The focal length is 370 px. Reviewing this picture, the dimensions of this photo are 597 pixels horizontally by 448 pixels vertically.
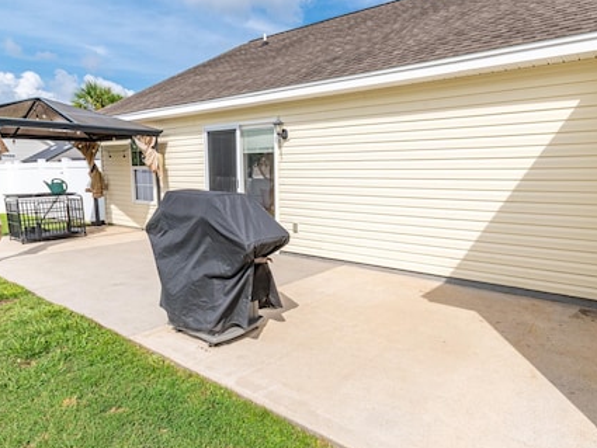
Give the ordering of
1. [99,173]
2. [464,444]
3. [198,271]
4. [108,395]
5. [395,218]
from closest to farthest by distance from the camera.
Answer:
[464,444], [108,395], [198,271], [395,218], [99,173]

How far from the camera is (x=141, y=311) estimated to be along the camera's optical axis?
4.20 meters

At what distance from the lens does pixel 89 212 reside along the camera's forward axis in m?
12.0

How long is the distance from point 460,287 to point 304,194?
297cm

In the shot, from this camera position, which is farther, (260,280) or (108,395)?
(260,280)

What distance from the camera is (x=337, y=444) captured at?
203cm

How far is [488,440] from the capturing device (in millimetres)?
1983

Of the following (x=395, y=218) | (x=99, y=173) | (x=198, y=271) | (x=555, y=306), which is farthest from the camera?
(x=99, y=173)

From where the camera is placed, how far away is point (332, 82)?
548cm

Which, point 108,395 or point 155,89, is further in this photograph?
point 155,89

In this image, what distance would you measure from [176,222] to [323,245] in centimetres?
334

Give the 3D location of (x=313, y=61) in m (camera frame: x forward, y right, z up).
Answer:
(6.77, 0.31, 2.99)

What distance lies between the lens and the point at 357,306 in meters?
4.13

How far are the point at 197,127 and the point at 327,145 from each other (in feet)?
11.0

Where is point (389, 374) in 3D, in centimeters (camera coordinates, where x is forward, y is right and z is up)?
(272, 69, -111)

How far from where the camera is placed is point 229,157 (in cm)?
744

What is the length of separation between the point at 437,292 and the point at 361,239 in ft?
5.20

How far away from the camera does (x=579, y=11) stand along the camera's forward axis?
389 centimetres

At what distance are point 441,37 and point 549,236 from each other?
3.08 metres

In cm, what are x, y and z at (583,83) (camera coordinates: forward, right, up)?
(371, 309, 152)

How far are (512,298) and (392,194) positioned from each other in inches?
81.8

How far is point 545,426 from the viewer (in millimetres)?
2062

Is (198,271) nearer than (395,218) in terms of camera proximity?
Yes
